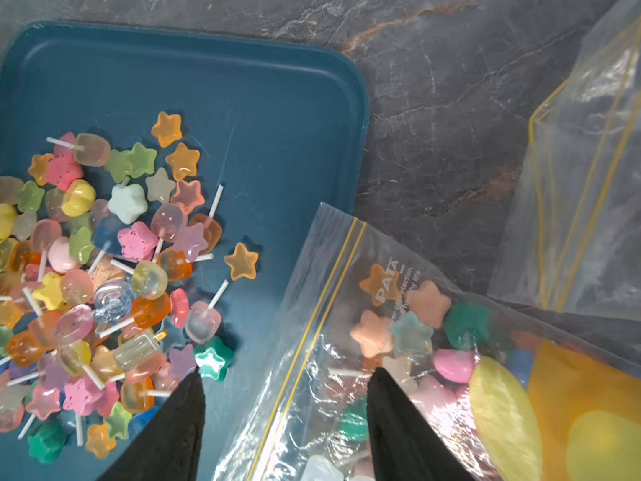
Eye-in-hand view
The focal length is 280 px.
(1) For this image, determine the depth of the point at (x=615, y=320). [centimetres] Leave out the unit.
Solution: 17.1
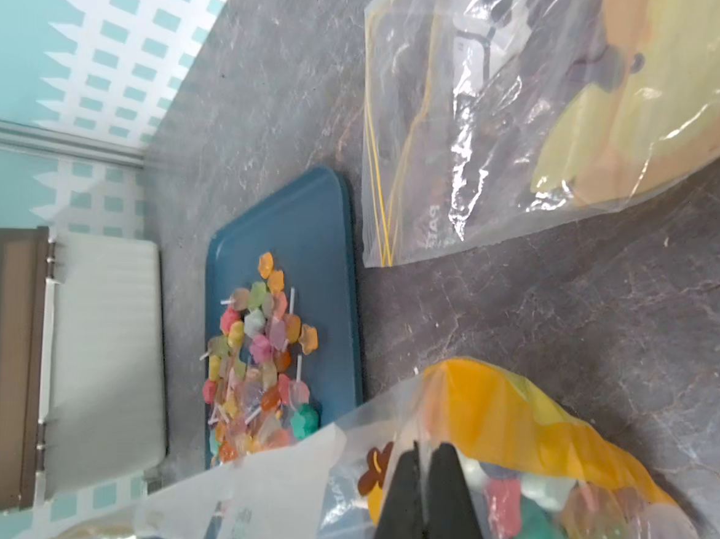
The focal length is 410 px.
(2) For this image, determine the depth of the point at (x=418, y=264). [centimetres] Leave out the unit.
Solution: 25.8
